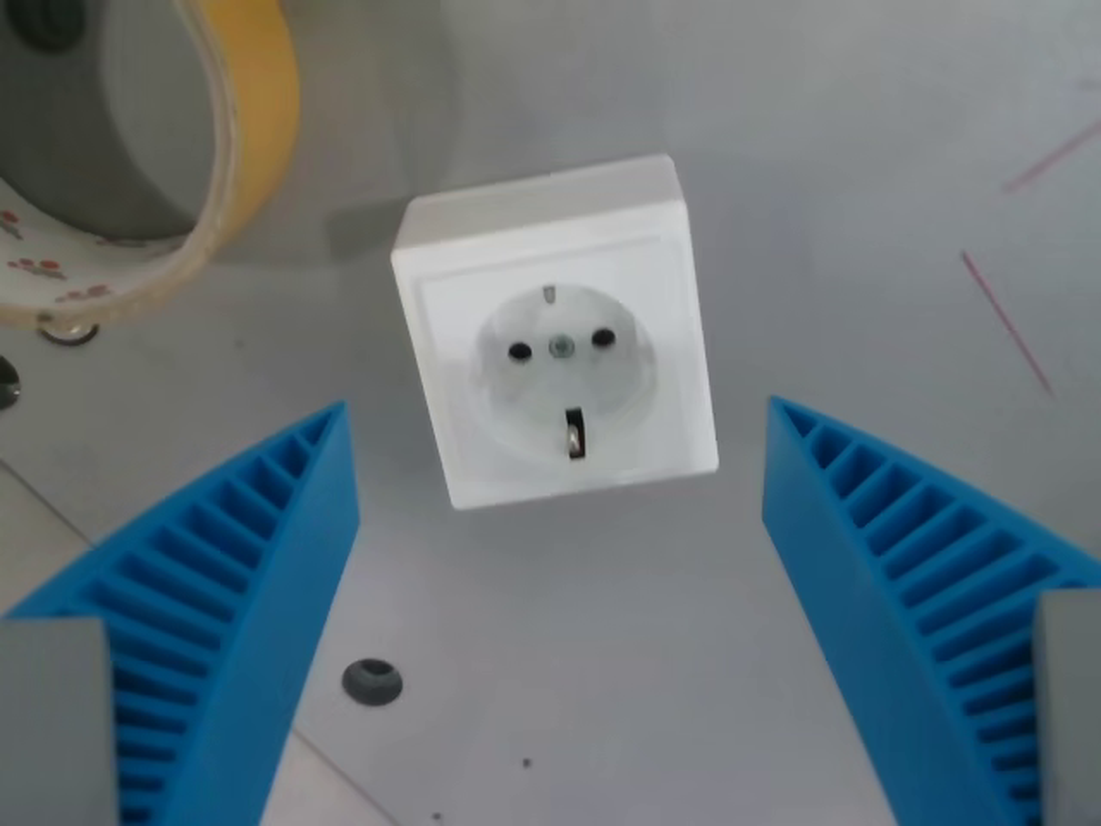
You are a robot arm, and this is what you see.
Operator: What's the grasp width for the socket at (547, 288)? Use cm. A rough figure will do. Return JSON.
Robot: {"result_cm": 6}
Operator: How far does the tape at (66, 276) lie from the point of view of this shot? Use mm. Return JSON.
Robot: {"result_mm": 230}
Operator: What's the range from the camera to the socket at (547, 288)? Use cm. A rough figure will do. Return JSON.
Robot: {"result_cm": 22}
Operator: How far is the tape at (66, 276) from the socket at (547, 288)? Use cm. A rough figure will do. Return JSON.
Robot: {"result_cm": 11}
